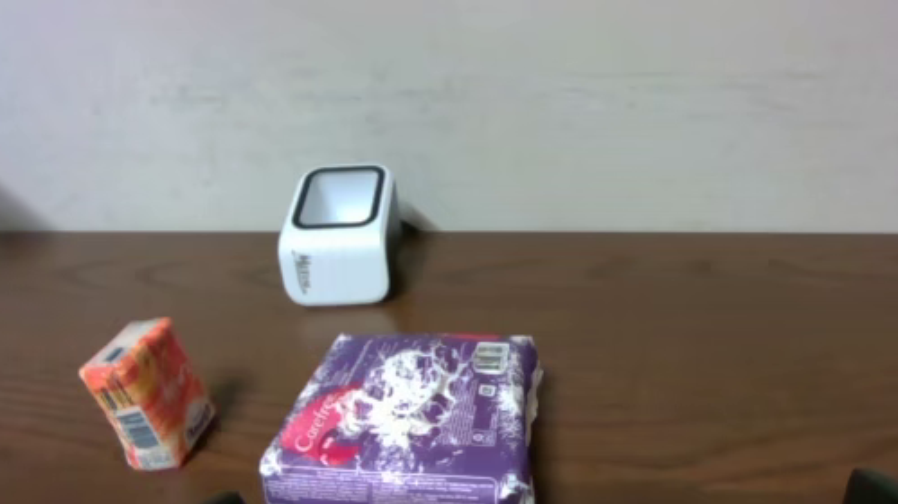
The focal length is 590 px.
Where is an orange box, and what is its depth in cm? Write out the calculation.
Location: (139, 378)
Edges: (117, 335), (185, 457)
Size in the image = sqrt((185 - 117)^2 + (457 - 335)^2) = 140 px
Real size: about 7.9 cm
Depth = focal length * real size / size in the image = 590 * 7.9 / 140 = 33.3 cm
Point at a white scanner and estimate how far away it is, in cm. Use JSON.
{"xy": [341, 227], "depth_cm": 46.4}
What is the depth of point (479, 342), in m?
0.330
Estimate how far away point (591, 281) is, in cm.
51.4
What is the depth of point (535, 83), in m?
0.528
